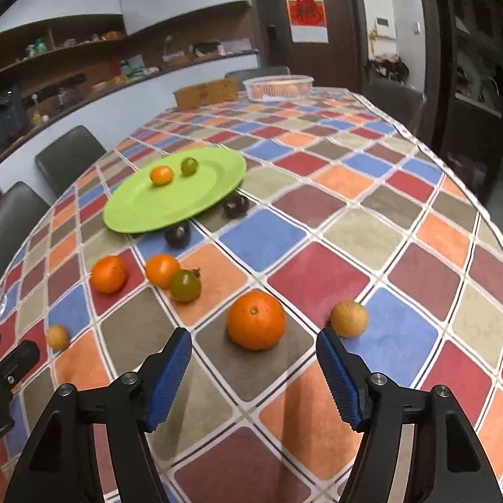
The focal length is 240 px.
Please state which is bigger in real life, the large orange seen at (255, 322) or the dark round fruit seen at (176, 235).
large orange
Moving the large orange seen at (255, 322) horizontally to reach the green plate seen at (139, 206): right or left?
left
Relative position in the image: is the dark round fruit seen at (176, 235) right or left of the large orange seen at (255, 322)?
left
